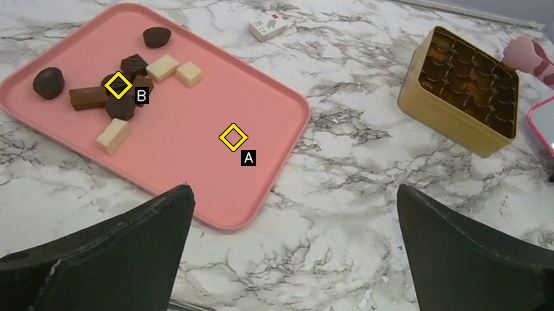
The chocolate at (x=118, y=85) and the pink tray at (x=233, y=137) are 5.7 inches apart.
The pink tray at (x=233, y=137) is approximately 12.2 inches in width.
